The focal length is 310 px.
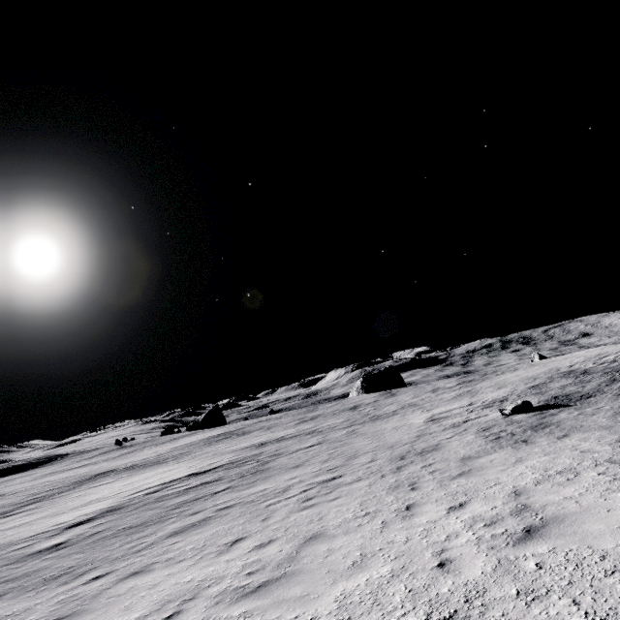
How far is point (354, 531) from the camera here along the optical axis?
6.20 metres

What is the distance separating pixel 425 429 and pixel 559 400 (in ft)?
23.1

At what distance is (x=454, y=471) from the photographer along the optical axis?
28.4 feet

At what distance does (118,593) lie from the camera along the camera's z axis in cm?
606

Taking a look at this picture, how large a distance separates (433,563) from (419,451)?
345 inches

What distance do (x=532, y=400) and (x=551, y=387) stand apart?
5.17m

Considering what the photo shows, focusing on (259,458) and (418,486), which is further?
(259,458)

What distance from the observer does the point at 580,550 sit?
3600 millimetres

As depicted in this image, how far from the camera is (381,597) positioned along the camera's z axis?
382 cm

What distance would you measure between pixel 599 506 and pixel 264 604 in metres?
5.03

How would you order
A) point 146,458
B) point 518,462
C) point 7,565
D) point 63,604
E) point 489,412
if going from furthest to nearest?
point 146,458
point 489,412
point 7,565
point 518,462
point 63,604

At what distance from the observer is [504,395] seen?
2336 cm

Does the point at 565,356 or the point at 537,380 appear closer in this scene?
the point at 537,380

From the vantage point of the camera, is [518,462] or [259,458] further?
[259,458]

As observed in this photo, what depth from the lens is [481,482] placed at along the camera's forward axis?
7176 mm

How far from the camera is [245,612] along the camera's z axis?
430cm

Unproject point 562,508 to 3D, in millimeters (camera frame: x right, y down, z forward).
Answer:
(3908, 3068, 4801)

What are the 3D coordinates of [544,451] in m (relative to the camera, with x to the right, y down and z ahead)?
(6.34, 3.83, 8.37)

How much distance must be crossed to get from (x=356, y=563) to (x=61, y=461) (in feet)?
291

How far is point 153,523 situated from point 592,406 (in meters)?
17.9

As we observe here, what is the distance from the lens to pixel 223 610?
4.50 metres

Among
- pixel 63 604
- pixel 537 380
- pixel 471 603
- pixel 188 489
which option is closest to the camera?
pixel 471 603

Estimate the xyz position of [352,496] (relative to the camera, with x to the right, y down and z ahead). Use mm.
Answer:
(1180, 5221, 8680)
